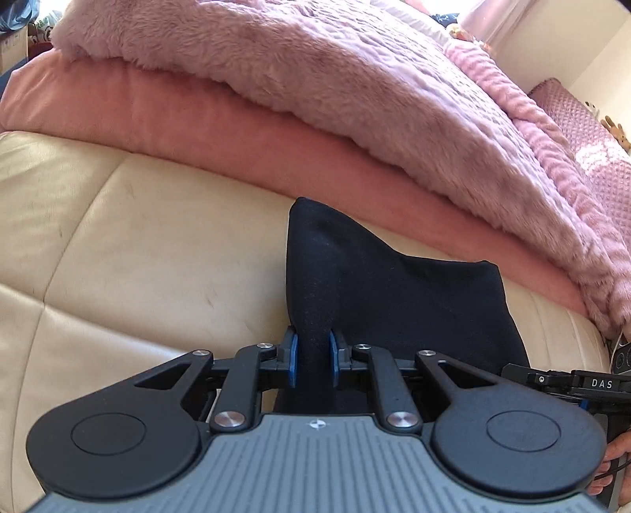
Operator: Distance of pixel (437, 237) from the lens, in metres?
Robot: 0.33 metres
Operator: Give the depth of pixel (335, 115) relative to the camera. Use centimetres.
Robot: 26 centimetres
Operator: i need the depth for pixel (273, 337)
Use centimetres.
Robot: 20 centimetres
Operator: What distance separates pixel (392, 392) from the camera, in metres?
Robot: 0.07 metres
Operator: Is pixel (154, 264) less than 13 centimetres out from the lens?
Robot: nope
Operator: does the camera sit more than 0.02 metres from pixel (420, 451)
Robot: yep
